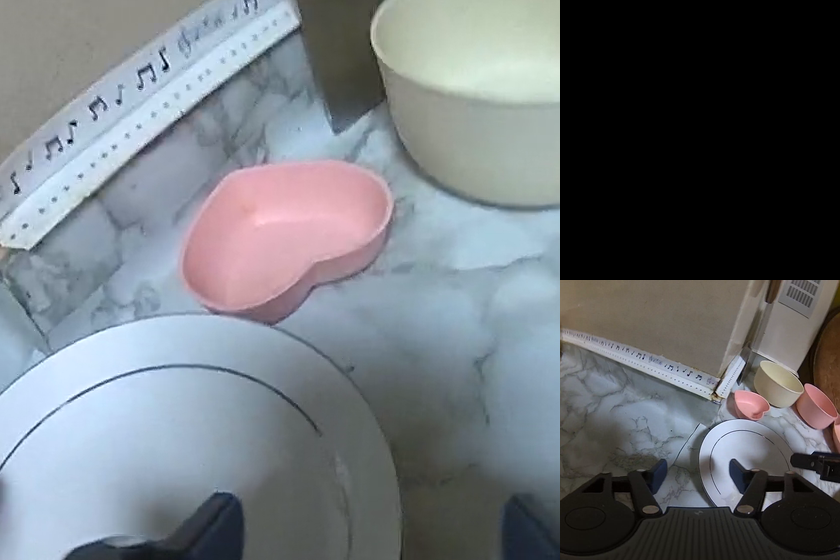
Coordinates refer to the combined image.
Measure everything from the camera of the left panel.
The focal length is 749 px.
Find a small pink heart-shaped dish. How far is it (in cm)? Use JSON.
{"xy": [285, 236], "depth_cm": 27.5}
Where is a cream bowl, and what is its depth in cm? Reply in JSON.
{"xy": [525, 76], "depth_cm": 31.1}
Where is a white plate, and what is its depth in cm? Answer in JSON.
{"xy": [155, 416], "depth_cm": 23.7}
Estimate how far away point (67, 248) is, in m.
0.240
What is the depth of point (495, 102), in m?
0.223
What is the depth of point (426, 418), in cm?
22.4
